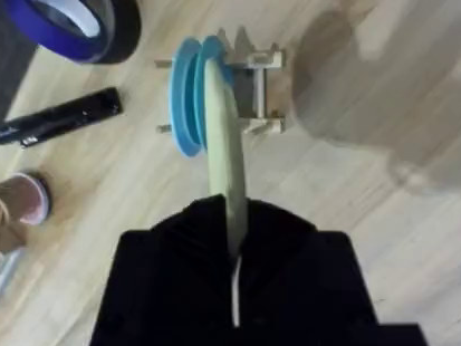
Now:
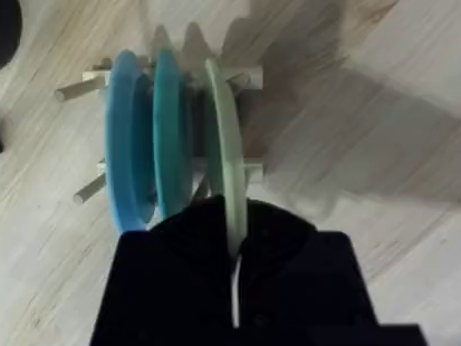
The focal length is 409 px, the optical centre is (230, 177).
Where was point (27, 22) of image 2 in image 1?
[144, 29]
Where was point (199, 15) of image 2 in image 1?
[245, 20]
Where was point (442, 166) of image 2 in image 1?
[415, 125]
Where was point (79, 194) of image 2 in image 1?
[160, 127]
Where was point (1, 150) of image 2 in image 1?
[121, 112]
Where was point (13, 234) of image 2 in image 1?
[122, 171]
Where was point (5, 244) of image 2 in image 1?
[116, 178]
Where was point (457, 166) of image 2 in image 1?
[426, 125]
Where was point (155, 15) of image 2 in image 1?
[218, 21]
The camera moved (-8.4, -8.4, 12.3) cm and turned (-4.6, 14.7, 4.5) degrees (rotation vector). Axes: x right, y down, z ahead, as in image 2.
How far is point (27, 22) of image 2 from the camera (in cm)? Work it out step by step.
In image 1: (144, 29)
Lens distortion: small
Without the rotation = (144, 29) rotated by (4.6, -14.7, -4.5) degrees = (5, -14)
Disparity in y = -14 − 22 = -36 px
Pixels from centre = -14 − 177 = -191 px
Depth = (focal length × move down − pixels from centre × move ahead) / disparity = (409 × (-8.4) − (-191) × 12.3) / (-36) = (-3435.6 − (-2349.3)) / (-36) = -1086.3 / (-36) = 30.2 cm
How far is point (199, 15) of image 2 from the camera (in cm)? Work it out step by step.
In image 1: (245, 20)
Lens distortion: small
Without the rotation = (245, 20) rotated by (4.6, -14.7, -4.5) degrees = (122, -21)
Disparity in x = 122 − 199 = -77 px
Pixels from centre = 122 − 230 = -108 px
Depth = (focal length × move right − pixels from centre × move ahead) / disparity = (409 × (-8.4) − (-108) × 12.3) / (-77) = (-3435.6 − (-1328.4)) / (-77) = -2107.2 / (-77) = 27.4 cm
